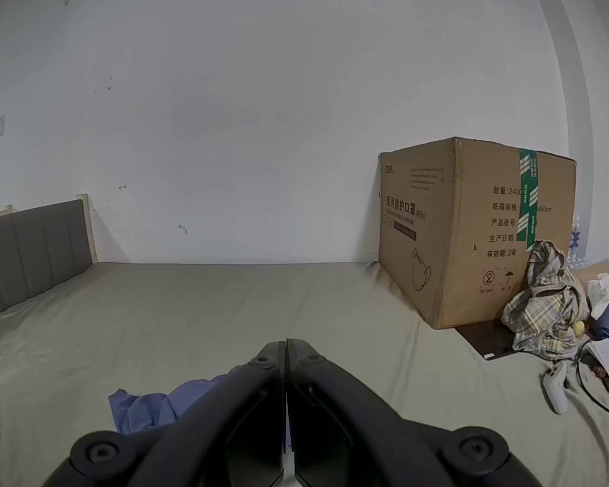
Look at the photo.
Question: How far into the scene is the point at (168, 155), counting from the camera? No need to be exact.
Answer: 1.07 metres

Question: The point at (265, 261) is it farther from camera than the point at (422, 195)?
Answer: yep

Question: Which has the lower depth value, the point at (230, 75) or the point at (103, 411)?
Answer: the point at (103, 411)

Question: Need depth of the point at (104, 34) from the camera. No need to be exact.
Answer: 0.85 metres

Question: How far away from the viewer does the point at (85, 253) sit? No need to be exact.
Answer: 1.07 metres

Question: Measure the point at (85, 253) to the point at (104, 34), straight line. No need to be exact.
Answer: 1.24 metres

